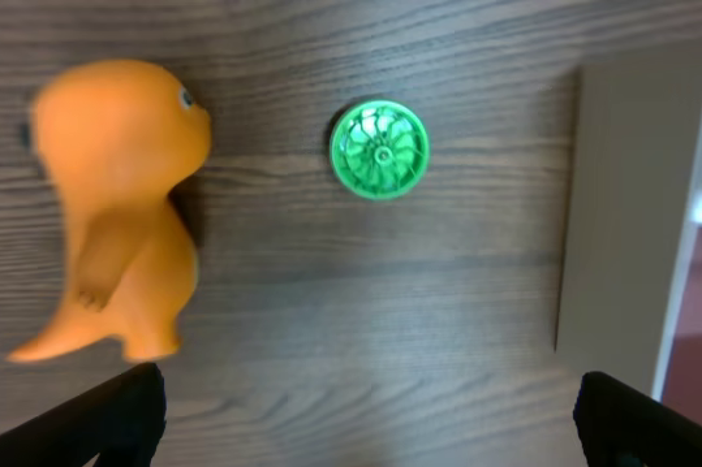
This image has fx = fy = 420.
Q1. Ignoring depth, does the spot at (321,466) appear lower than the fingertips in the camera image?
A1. yes

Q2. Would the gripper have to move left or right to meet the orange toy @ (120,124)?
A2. left

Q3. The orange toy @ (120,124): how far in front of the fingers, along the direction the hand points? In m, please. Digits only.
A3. 0.102

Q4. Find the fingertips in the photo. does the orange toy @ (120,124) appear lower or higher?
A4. higher

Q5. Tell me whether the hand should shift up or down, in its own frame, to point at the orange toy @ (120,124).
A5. up

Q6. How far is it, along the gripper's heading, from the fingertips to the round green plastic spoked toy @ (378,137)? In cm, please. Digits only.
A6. 14.3

